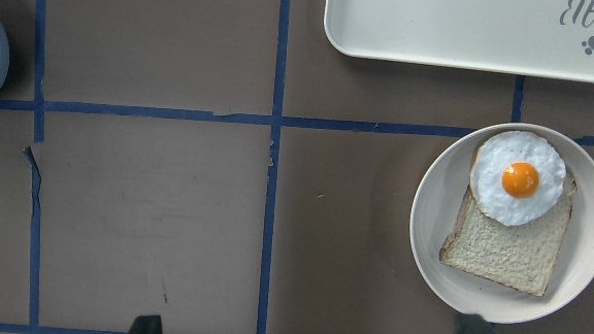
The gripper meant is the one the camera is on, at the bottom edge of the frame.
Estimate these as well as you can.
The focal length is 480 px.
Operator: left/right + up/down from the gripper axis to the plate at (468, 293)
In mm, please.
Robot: It's 193 mm right and 117 mm down.
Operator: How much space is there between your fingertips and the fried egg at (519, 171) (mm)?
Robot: Approximately 368 mm.
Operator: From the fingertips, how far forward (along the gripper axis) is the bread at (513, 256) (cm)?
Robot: It's 30.5 cm.
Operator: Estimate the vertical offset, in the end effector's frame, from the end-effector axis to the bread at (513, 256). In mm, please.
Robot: The gripper should go 75 mm down.
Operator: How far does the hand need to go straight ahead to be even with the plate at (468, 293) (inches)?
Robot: 12.4 in or so.
